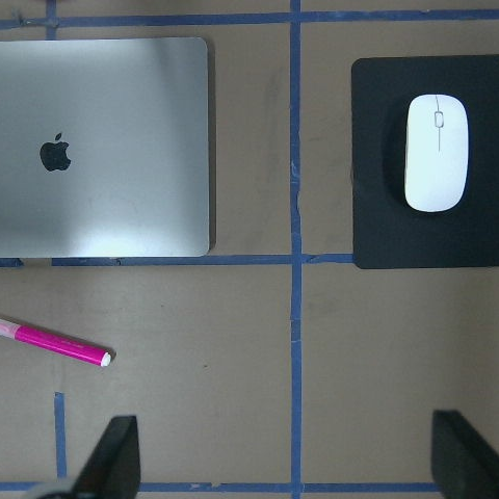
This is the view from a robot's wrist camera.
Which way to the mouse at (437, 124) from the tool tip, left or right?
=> Right, judging by the image.
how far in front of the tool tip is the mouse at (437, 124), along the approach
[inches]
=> Close to 12.4 inches.
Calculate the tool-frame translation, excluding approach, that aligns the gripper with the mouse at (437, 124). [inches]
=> The gripper should go 6.6 inches right and 5.6 inches up.
